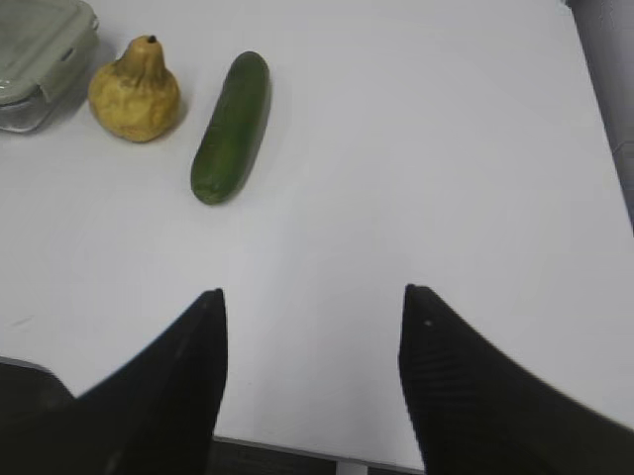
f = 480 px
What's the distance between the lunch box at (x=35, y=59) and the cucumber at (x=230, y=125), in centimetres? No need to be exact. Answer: About 16 centimetres.
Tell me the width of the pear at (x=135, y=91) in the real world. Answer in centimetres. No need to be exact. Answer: roughly 7 centimetres
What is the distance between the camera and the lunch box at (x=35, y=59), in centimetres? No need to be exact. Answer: It's 39 centimetres away.
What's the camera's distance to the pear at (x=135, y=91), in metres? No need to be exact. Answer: Estimated at 0.39 metres.
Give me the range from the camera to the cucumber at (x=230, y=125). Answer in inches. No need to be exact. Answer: Close to 16 inches.
